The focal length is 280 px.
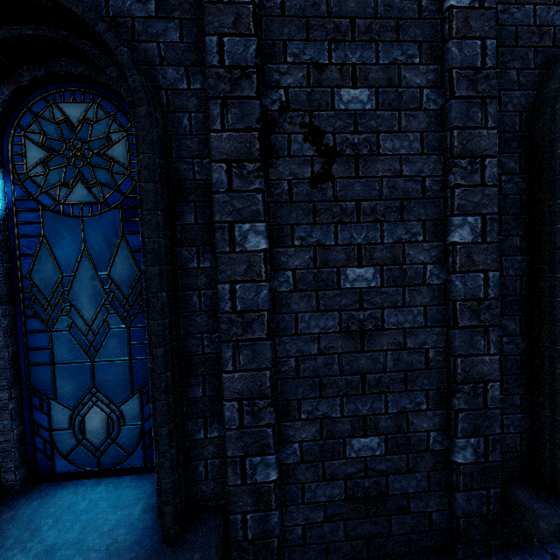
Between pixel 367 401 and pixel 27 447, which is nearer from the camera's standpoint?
pixel 367 401

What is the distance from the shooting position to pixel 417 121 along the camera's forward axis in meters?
2.40

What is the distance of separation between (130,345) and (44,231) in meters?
1.32

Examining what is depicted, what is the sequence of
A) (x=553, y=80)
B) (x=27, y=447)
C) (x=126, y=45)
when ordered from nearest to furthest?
(x=126, y=45)
(x=553, y=80)
(x=27, y=447)

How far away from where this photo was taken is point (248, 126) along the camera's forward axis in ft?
7.34

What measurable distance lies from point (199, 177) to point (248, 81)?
838mm

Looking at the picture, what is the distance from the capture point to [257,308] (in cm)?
230

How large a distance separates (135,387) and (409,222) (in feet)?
9.74

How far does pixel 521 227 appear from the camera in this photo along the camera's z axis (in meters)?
2.50

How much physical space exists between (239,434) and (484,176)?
9.86 ft

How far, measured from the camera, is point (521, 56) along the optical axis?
2.44 m

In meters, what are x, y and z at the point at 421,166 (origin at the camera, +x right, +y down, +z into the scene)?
(1.22, -0.98, 2.41)

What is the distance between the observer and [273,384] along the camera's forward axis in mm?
2357

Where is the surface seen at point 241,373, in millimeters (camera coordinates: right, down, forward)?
(-321, 769, 2311)

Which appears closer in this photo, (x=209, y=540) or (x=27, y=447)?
(x=209, y=540)

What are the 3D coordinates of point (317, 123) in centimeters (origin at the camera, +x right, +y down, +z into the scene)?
(31, -131, 234)

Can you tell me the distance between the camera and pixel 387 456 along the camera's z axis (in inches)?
98.3

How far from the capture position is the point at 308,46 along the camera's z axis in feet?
7.58

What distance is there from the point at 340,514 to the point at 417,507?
0.71 meters

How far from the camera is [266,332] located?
7.59 feet

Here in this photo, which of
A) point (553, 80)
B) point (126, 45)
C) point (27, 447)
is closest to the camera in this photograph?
point (126, 45)

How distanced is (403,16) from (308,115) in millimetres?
1166

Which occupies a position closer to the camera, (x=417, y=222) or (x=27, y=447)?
(x=417, y=222)
